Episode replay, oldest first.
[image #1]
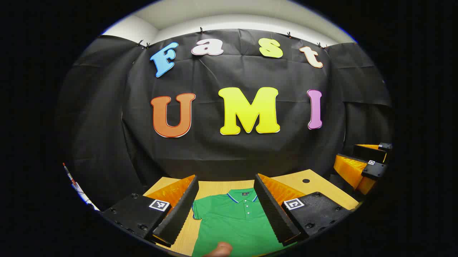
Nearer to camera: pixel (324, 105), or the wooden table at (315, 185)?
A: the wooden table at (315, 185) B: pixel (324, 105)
A: the wooden table at (315, 185)
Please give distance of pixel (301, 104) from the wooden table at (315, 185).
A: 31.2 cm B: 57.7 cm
B: 57.7 cm
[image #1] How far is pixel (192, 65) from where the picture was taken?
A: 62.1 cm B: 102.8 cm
A: 62.1 cm
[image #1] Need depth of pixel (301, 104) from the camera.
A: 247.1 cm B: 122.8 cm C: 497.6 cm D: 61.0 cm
D: 61.0 cm
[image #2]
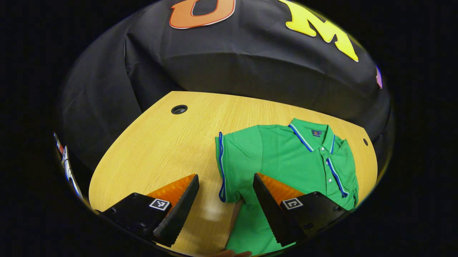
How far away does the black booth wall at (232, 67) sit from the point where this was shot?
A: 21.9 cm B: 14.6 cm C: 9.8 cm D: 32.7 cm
D: 32.7 cm
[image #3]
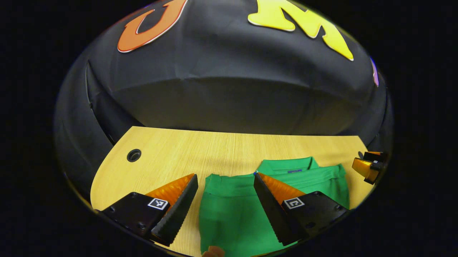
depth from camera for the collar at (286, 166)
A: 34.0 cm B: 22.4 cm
B: 22.4 cm
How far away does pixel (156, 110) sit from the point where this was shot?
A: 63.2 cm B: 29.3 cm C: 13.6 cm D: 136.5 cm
B: 29.3 cm
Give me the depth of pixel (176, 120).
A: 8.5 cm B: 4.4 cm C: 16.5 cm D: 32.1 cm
D: 32.1 cm
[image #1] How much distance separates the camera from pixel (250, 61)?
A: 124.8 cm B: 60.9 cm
B: 60.9 cm
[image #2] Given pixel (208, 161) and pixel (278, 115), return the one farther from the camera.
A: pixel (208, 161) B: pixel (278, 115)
B: pixel (278, 115)
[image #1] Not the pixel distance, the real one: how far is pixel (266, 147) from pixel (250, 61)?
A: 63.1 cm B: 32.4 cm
A: 63.1 cm
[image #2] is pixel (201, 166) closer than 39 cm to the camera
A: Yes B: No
A: Yes
